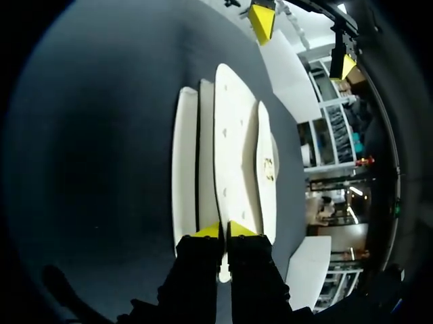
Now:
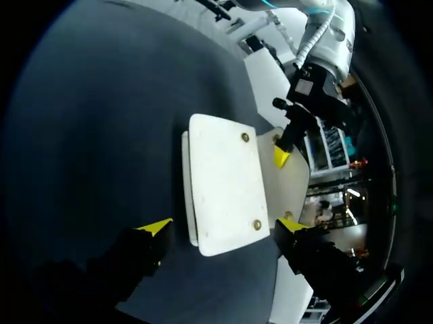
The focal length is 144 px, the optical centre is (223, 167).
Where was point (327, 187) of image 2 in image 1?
[330, 184]
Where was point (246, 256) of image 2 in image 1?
hidden
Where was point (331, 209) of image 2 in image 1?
[333, 206]
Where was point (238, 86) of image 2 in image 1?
[253, 63]
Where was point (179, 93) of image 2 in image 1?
[188, 52]
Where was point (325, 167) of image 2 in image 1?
[331, 162]
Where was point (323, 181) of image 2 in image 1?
[326, 177]
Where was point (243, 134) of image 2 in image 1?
moved
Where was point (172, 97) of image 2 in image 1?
[179, 54]
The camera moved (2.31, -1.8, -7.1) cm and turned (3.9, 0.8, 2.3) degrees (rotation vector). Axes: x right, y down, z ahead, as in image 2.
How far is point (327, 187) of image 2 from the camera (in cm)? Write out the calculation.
Same point in image 1: (330, 184)
Lens distortion: too large to triangulate
Depth: about 210.4 cm
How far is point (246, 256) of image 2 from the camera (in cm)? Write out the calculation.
Same point in image 1: hidden, so can't triangulate
Depth: about 30.4 cm
